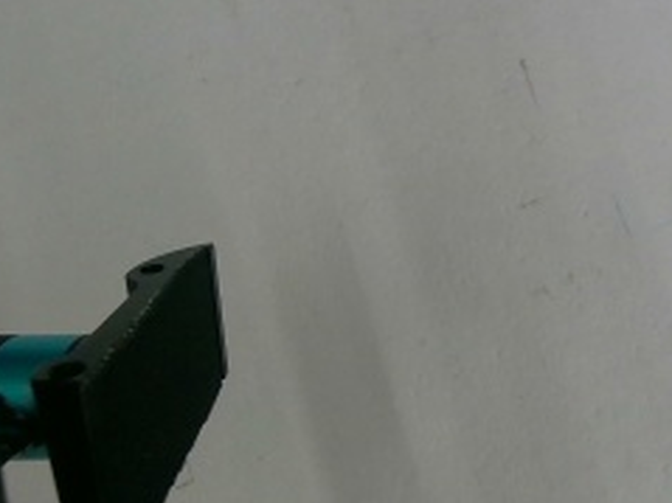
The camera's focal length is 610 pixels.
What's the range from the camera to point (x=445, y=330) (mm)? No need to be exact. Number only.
185
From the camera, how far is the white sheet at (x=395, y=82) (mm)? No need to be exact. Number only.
190
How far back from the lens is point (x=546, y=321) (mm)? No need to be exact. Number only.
186
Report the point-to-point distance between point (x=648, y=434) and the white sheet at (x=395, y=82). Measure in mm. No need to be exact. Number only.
136
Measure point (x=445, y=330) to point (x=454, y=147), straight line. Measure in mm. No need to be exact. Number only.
57
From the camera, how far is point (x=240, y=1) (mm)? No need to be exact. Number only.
190
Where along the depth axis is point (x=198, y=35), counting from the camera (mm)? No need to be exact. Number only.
189
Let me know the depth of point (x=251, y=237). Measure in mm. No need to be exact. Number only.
185
